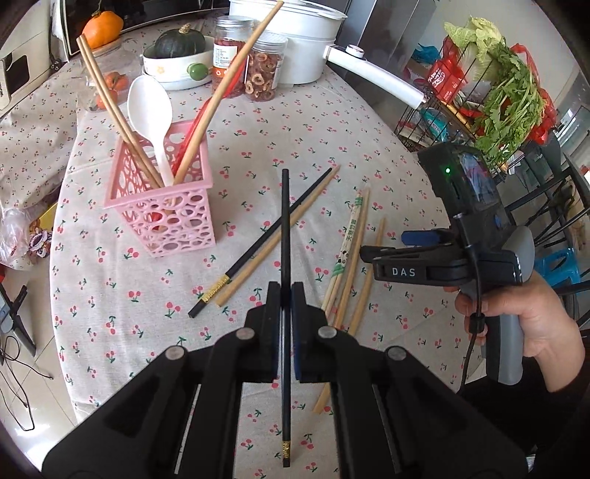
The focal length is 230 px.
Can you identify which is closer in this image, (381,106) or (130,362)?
(130,362)

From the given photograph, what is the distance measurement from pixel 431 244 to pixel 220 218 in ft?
0.78

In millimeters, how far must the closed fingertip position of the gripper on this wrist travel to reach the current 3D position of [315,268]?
100

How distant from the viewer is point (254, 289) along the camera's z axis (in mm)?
204

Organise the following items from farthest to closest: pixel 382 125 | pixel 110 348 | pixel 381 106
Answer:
pixel 381 106, pixel 382 125, pixel 110 348

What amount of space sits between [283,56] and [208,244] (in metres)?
0.31

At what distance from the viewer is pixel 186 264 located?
201 mm

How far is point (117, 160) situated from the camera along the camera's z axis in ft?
0.41

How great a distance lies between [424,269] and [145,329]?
0.23m

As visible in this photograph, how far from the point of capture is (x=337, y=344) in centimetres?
6.9

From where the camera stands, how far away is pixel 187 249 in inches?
7.98

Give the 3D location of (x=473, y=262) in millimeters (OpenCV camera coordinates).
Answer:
(124, 20, 110)

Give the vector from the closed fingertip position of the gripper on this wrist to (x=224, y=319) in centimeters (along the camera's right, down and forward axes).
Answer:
(-5.3, 4.3, 5.5)

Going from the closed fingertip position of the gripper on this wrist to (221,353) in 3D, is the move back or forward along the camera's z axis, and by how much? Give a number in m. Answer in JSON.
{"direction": "back", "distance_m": 0.065}

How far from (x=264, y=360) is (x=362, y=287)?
18.1 cm

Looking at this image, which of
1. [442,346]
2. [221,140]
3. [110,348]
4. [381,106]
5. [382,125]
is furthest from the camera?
[381,106]

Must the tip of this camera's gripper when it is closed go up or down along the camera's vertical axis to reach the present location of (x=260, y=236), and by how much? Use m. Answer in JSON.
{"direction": "up", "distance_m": 0.030}

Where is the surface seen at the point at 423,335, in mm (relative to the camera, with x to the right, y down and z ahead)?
(157, 119, 203)

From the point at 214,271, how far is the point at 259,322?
13.1 cm

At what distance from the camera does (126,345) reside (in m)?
0.15

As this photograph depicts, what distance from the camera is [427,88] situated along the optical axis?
360 mm

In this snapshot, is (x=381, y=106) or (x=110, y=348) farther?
(x=381, y=106)

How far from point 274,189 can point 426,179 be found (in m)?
0.27

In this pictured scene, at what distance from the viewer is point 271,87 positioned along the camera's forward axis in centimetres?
32.4

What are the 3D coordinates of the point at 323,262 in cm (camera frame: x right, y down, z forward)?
(3.9, 3.1, 23.1)

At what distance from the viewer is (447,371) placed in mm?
187
